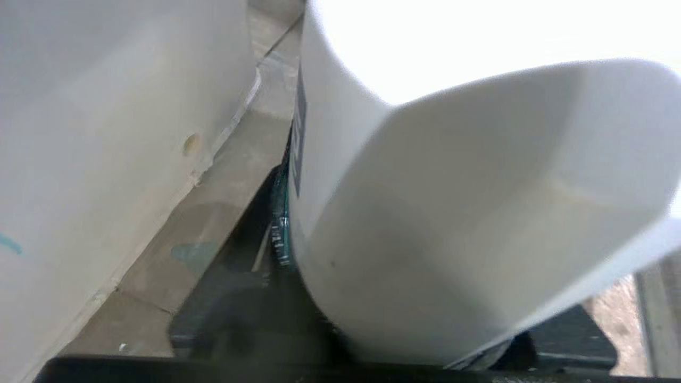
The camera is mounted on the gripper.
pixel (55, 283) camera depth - 16 cm
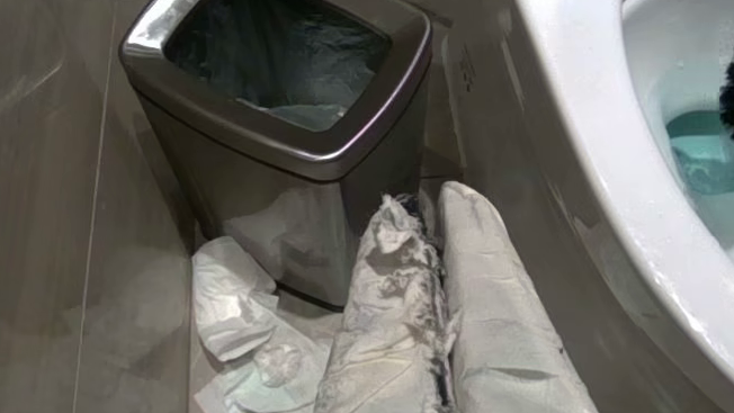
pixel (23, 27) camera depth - 48 cm
